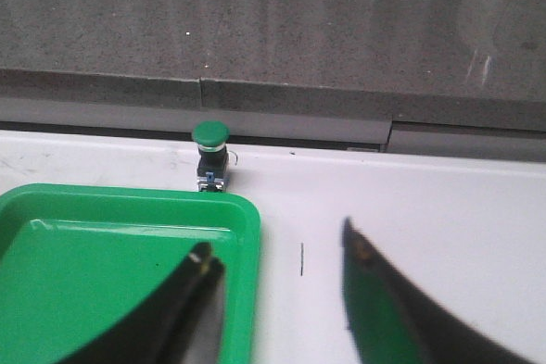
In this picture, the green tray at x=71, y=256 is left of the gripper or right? Left.
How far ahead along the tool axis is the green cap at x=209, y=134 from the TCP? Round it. The green cap at x=209, y=134: 0.34 m.
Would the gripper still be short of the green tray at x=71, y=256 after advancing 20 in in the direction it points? no
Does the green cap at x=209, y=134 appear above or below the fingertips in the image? The green cap at x=209, y=134 appears above the fingertips in the image.
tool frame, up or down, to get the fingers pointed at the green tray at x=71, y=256 You'd move down.
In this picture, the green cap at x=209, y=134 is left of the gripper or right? Left, as far as I can tell.
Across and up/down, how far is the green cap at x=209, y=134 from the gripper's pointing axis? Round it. The gripper should go 0.07 m left and 0.08 m down.
